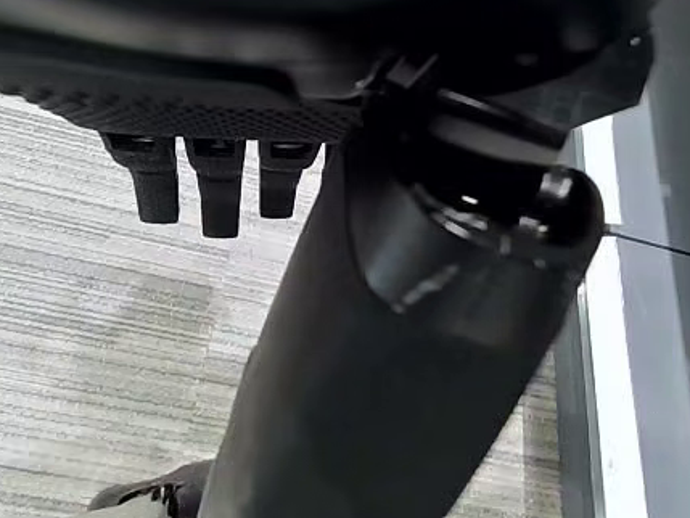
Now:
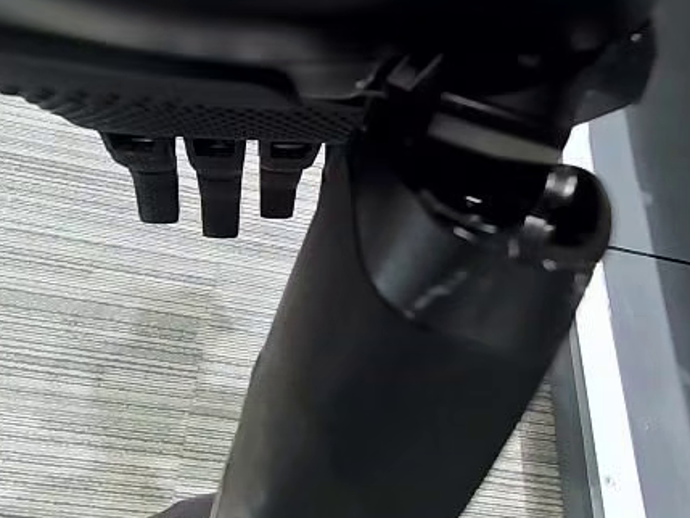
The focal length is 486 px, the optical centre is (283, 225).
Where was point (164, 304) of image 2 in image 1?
[179, 273]
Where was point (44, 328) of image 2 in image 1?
[59, 290]
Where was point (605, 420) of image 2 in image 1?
[610, 409]
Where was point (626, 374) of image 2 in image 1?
[635, 364]
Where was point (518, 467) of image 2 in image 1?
[519, 450]
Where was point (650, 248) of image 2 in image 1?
[666, 240]
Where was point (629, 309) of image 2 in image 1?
[643, 301]
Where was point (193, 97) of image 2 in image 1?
on the gripper
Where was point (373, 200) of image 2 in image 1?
on the gripper
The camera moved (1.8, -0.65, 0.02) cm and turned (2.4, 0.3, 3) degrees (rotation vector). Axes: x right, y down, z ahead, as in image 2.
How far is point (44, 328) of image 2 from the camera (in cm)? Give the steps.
Same point in image 1: (59, 290)
Lens distortion: small
Without the rotation = (59, 290) rotated by (-2.4, -0.3, -3) degrees = (59, 323)
Disparity in x = 59 - 44 = 15 px
Pixels from centre = 59 - 283 = -224 px
Depth = (focal length * move right - pixels from centre * move ahead) / disparity = (486 * 1.8 - (-224) * 0.02) / 15 = (874.8 - (-4.48)) / 15 = 879.28 / 15 = 58.6 cm
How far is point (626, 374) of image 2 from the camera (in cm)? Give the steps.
Same point in image 1: (635, 364)
Lens distortion: small
Without the rotation = (635, 364) rotated by (-2.4, -0.3, -3) degrees = (643, 367)
Disparity in x = 643 - 626 = 17 px
Pixels from centre = 643 - 283 = 360 px
Depth = (focal length * move right - pixels from centre * move ahead) / disparity = (486 * 1.8 - 360 * 0.02) / 17 = (874.8 - 7.2) / 17 = 867.6 / 17 = 51.0 cm
